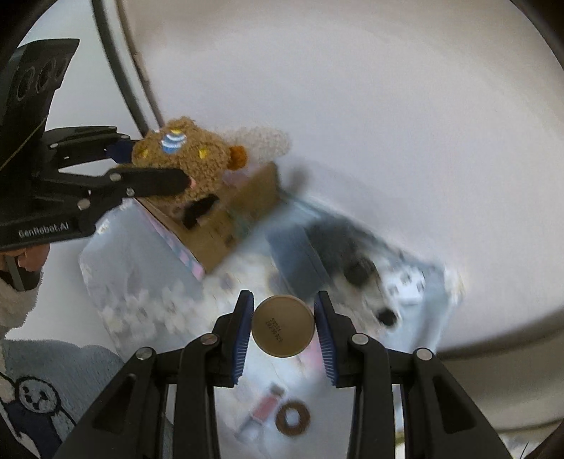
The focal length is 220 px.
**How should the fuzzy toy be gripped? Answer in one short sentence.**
Squeeze it gently around its soft body so that it isn't crushed.

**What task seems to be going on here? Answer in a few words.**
Moving a plush toy into or out of a box

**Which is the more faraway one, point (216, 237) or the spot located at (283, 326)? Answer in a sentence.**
Point (216, 237) is more distant.

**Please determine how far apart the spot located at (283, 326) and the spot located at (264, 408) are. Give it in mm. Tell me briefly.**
Roughly 199 millimetres.

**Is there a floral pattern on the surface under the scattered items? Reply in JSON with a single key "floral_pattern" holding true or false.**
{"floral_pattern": true}

